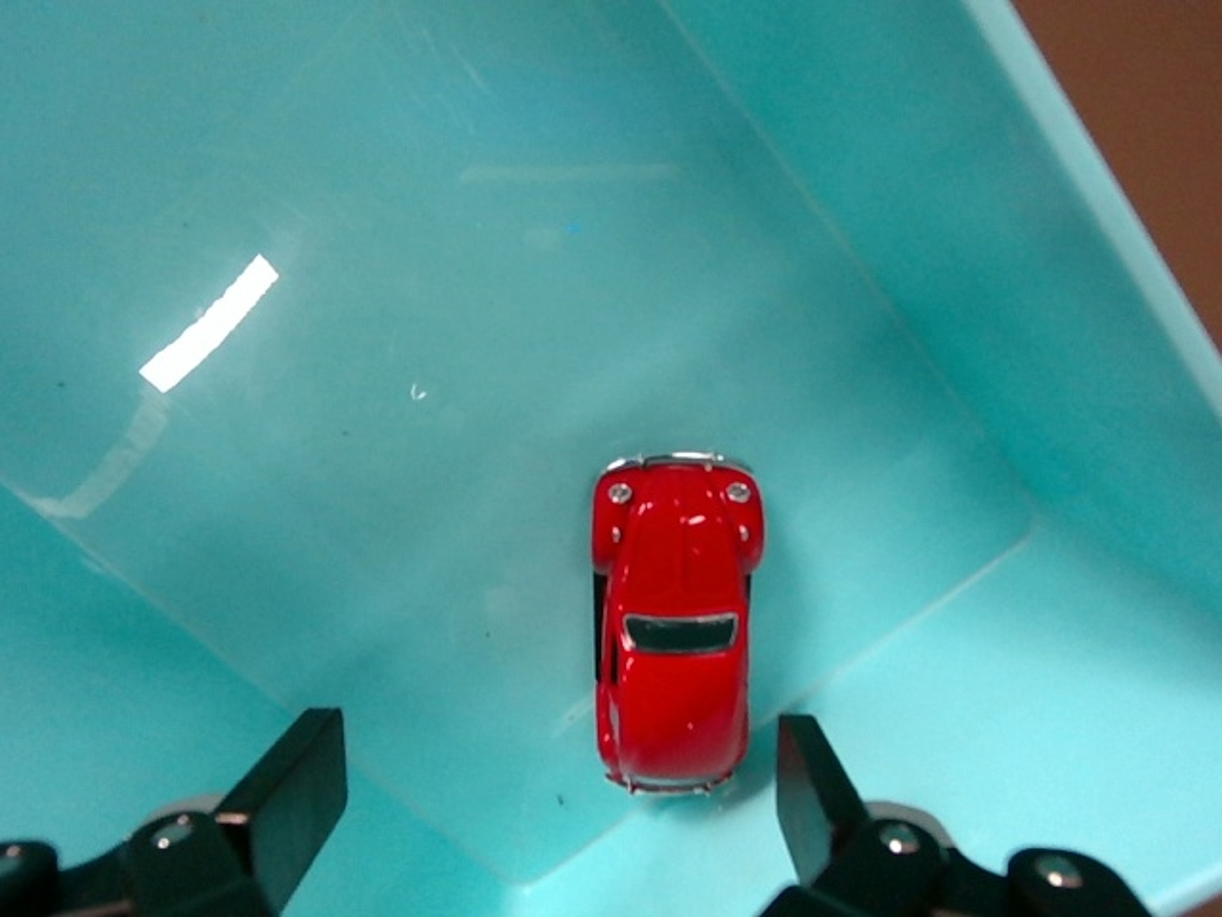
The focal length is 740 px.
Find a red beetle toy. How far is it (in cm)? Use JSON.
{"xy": [676, 539], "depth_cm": 18.8}
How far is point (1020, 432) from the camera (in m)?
0.186
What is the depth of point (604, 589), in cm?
20.9
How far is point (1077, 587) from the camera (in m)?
0.198
